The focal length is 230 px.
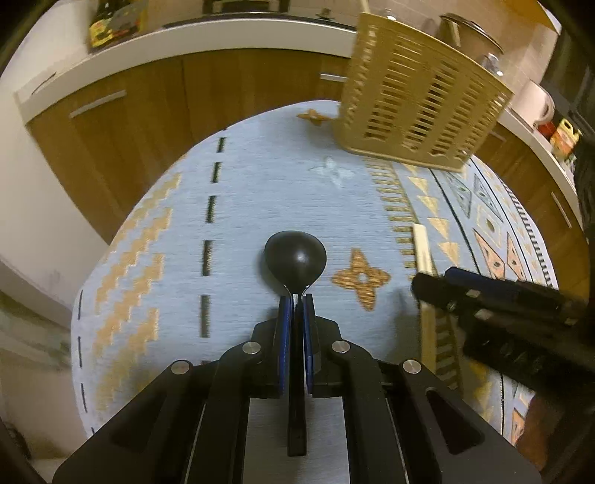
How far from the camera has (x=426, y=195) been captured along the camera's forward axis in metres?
0.20

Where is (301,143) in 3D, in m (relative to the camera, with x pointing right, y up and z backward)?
(0.004, 0.104, -0.216)

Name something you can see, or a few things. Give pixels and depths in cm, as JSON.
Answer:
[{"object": "black spoon", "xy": [295, 256], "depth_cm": 13.3}]

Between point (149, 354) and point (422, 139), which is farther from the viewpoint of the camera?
point (422, 139)

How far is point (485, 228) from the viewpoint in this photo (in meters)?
0.20

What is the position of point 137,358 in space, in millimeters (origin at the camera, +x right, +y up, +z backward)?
(-101, -71, -107)

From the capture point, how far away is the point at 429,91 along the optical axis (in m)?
0.14

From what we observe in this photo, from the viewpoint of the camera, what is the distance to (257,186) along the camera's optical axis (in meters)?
0.18

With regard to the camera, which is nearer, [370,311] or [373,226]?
[370,311]

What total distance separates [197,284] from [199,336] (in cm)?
3.4

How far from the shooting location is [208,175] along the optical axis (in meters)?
0.18

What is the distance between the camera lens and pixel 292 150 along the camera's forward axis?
0.21m

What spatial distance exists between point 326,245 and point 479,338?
117 mm

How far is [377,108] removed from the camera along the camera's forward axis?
0.568 feet

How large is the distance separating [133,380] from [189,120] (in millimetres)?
407

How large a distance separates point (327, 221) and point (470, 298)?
114 millimetres

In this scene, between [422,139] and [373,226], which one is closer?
[373,226]

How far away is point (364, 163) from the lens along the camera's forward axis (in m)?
0.21
